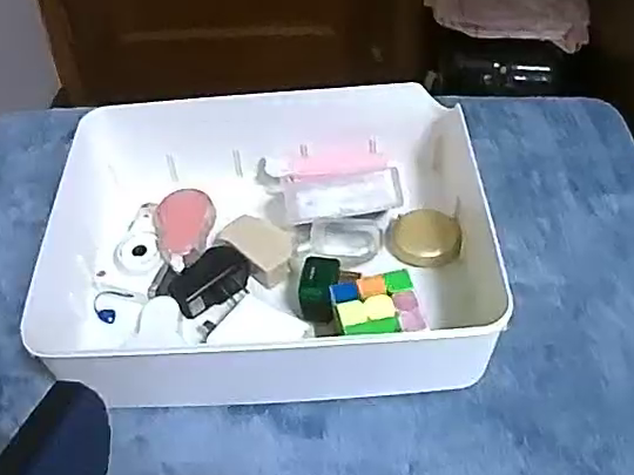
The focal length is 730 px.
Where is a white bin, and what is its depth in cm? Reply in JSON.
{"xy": [137, 153], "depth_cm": 59.1}
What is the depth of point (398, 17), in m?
1.573
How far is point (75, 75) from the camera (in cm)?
168.5
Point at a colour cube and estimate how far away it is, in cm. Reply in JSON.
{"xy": [372, 306], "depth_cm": 46.0}
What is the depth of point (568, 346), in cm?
49.8
